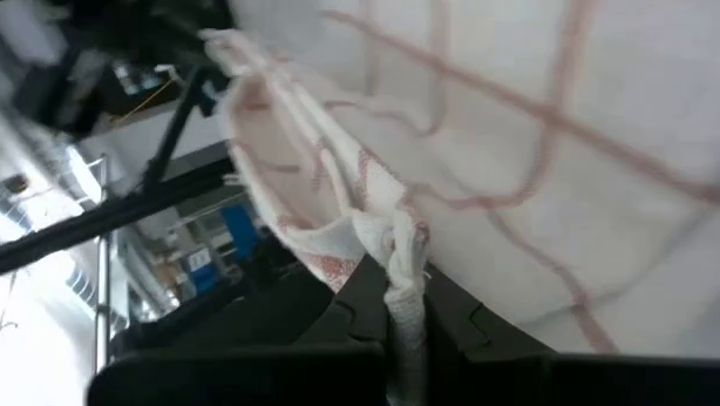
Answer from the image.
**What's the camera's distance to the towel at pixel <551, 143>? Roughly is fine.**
15 cm

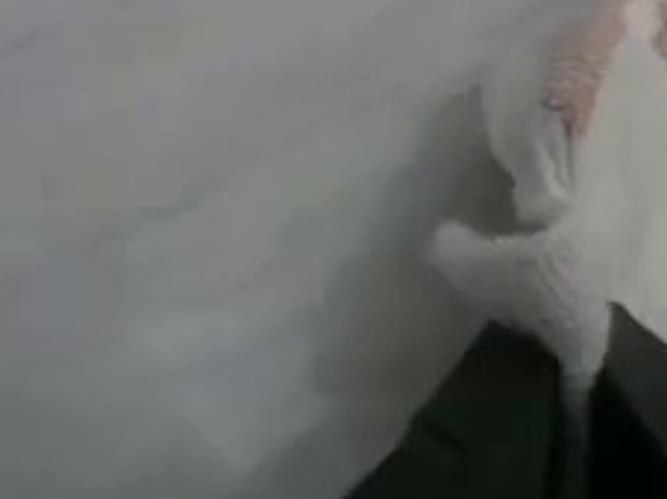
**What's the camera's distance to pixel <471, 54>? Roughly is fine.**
14 cm

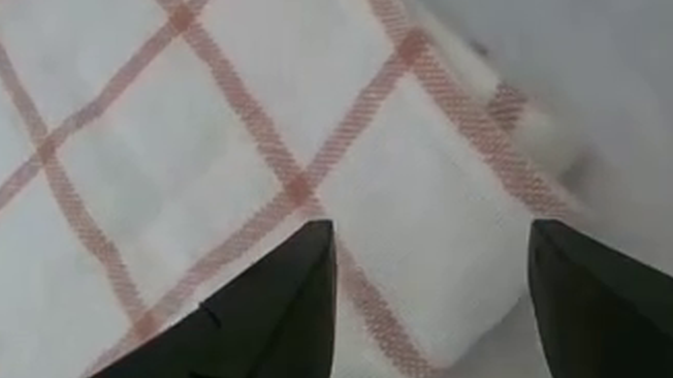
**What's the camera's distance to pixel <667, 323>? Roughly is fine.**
7 cm

